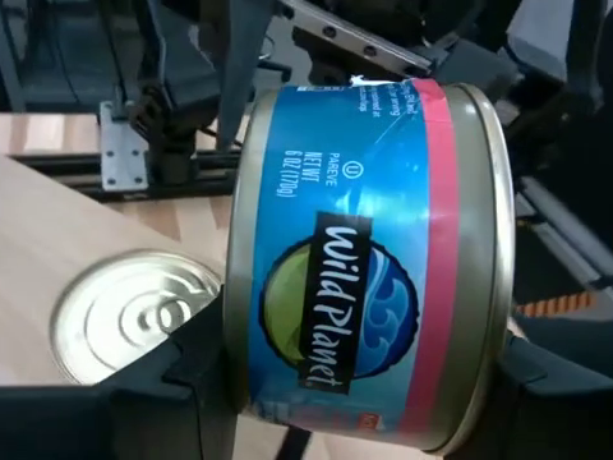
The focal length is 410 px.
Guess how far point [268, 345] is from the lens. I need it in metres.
Approximately 0.068 m.

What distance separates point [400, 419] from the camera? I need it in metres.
About 0.071 m.

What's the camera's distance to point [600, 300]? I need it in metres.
I'd say 1.802 m.

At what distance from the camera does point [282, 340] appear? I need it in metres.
I'd say 0.067 m.

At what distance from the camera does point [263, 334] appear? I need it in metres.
Roughly 0.067 m from the viewpoint.

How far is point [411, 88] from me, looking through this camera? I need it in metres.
0.080 m, roughly.

